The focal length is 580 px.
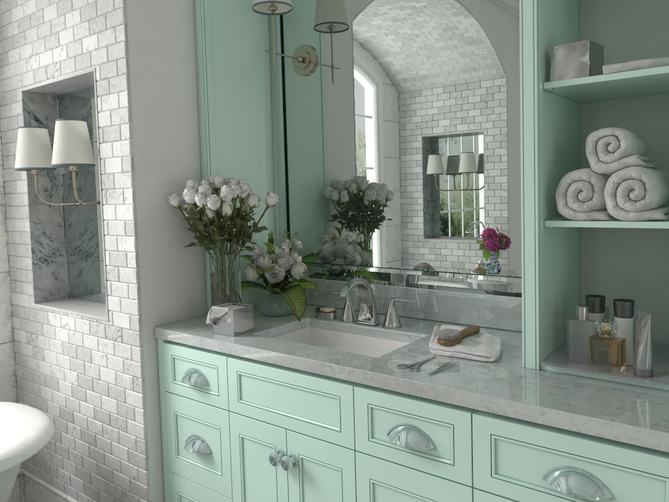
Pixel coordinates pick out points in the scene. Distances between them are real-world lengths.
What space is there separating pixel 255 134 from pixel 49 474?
6.83 feet

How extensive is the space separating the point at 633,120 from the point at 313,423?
1.48 m

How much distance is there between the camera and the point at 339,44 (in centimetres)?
268

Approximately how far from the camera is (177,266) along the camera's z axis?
2.58m

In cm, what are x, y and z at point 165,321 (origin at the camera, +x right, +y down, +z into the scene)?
(-74, 41, 253)

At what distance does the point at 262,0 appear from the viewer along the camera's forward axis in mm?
2545

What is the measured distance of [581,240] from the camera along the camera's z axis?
6.82ft

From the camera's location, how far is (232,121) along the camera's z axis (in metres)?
2.74

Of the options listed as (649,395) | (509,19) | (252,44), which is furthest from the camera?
(252,44)

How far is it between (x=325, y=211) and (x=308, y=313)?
494 mm

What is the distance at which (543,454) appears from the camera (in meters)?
1.49

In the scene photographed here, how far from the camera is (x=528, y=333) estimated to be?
5.81ft

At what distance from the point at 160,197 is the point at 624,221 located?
1.80 m

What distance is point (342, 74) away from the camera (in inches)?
105

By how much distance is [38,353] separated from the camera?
3.02 metres

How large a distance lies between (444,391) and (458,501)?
1.02ft

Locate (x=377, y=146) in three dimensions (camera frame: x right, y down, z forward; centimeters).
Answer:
(19, -36, 259)

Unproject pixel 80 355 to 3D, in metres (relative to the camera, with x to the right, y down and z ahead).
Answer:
(-1.21, 0.61, 2.75)

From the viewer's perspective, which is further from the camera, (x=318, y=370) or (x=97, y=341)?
(x=97, y=341)

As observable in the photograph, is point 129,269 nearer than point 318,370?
No

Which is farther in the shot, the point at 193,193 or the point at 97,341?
the point at 97,341

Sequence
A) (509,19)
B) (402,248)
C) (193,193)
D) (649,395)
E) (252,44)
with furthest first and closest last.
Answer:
(252,44)
(402,248)
(193,193)
(509,19)
(649,395)

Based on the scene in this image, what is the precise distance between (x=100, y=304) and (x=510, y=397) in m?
2.16
